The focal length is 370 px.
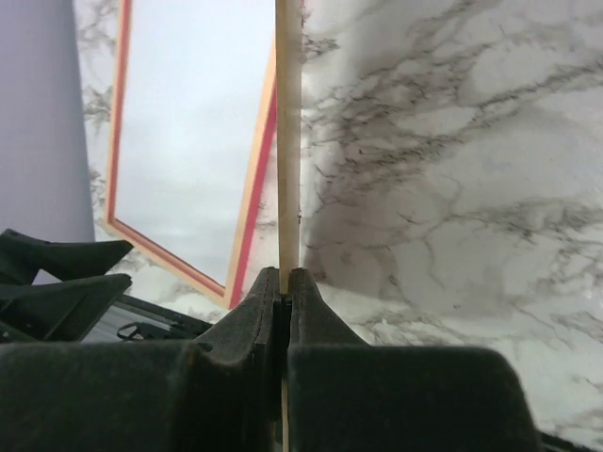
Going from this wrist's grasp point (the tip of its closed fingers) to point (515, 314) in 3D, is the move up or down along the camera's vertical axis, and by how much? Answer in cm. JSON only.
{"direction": "down", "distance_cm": 6.1}

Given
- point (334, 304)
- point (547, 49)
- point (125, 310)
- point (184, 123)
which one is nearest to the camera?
point (547, 49)

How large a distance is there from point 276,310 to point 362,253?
33.2cm

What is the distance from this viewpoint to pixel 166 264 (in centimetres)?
60.7

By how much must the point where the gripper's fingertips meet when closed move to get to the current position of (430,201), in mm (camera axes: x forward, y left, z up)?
(224, -133, 46)

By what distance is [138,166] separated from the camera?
0.63 meters

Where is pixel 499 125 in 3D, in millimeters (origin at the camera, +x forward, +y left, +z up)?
(330, -176, 92)

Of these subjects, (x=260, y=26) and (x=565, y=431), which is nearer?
(x=565, y=431)

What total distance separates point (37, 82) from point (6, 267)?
1.652 feet

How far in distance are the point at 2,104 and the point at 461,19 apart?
0.74 metres

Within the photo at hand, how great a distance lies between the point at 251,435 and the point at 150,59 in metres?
0.64

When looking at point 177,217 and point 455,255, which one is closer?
point 455,255

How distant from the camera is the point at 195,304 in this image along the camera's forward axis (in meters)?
0.60

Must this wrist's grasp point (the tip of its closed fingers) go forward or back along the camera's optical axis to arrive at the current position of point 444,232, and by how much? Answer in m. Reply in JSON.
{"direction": "forward", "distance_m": 0.220}

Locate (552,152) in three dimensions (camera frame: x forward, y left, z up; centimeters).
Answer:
(31.1, -21.1, 6.5)

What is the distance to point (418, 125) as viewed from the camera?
368mm

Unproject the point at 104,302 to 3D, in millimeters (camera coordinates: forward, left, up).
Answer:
(327, 178, -66)

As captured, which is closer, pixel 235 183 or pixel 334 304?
pixel 334 304

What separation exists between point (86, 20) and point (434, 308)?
74.9 centimetres

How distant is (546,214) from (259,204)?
324 millimetres

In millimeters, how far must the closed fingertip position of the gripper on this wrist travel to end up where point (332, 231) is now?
294

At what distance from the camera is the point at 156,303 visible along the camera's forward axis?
660 mm

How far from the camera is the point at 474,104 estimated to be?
13.32 inches

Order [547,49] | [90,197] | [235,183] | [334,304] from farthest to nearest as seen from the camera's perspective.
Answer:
[90,197]
[235,183]
[334,304]
[547,49]

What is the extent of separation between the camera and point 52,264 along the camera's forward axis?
387mm

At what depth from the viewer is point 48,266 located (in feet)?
1.26

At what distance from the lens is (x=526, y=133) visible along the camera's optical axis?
31.9 cm
